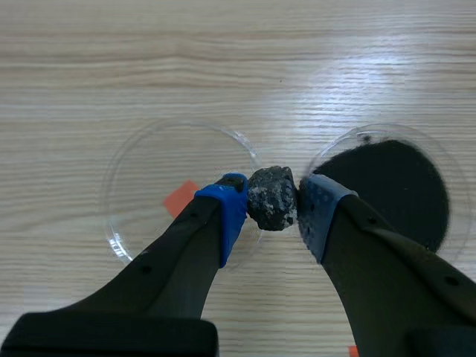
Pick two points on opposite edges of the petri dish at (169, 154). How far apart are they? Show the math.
True size ≈ 8.8 cm
Edge pixels: (104, 217), (227, 129)
Size in pixels = √((227 - 104)² + (217 - 129)²) = 151 px
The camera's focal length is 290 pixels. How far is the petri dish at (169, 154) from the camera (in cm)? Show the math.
Distance from the camera = focal length · true size / size in pixels = 290 · 8.8 / 151 = 16.9 cm
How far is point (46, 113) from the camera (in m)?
0.173
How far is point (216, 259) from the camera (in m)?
0.118
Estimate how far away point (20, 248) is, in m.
0.167
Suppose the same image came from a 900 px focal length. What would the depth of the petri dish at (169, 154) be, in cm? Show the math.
Distance from the camera = focal length · true size / size in pixels = 900 · 8.8 / 151 = 52.5 cm
